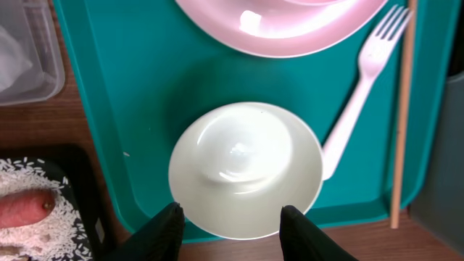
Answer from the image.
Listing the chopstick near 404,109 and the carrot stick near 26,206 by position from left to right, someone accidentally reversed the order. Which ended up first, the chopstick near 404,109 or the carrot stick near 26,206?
The chopstick.
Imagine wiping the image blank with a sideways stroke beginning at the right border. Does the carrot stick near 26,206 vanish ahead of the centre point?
No.
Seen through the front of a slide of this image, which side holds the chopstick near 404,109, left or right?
Right.
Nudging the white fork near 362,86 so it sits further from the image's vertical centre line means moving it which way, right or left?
Right.
